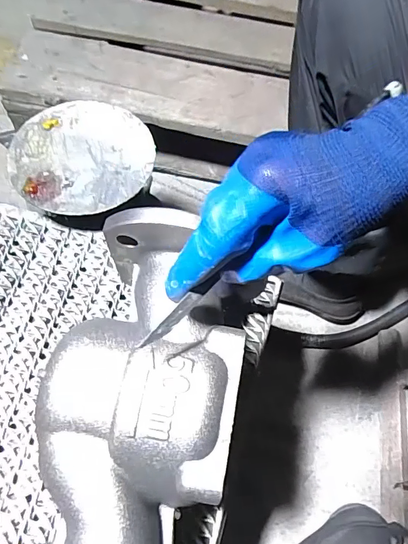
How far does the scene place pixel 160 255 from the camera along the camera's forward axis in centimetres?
34.0

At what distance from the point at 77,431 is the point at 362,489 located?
470 mm

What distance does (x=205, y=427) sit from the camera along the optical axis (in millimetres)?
256

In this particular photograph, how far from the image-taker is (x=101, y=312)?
0.442 meters

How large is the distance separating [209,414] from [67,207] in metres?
0.292

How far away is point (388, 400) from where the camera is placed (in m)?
0.588

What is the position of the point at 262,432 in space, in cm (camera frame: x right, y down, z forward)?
(8.6, 23.4, 57.3)

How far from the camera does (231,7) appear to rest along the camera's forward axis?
78.8 centimetres

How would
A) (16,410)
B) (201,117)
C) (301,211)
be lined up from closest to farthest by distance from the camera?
1. (301,211)
2. (16,410)
3. (201,117)

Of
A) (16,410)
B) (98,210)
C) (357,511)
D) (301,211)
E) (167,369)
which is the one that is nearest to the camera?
(301,211)

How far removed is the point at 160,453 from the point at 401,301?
0.555 m

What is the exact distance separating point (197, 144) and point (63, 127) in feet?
0.863

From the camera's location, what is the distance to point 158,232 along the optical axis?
318mm

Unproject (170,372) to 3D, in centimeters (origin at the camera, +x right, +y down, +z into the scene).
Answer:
(-2.3, 6.8, 27.0)

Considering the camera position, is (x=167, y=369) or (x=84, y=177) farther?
(x=84, y=177)

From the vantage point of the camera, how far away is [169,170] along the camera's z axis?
2.511 feet

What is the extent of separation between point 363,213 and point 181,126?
1.640 feet

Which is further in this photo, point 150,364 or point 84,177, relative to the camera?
point 84,177

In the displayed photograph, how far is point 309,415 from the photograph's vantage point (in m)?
0.591

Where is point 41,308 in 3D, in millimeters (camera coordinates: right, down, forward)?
(-179, 40, 443)

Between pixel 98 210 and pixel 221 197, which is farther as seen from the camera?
pixel 98 210

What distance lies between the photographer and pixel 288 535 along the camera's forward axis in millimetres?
522

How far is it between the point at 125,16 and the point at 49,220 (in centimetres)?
47.8
